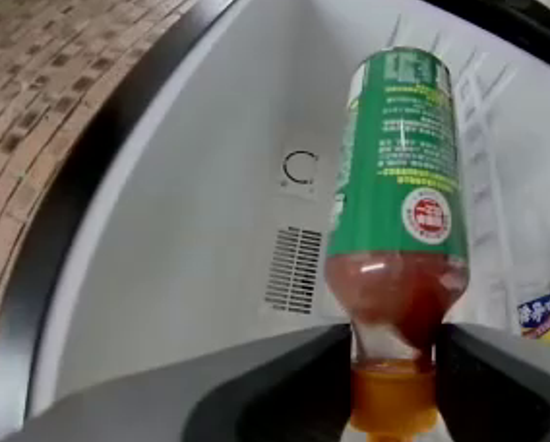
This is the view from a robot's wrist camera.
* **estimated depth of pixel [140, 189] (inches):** 4.8
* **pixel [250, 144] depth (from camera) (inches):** 10.2
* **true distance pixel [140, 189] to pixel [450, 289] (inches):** 5.0
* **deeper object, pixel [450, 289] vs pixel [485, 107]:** pixel [485, 107]
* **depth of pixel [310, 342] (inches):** 3.8
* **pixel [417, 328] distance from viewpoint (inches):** 3.8
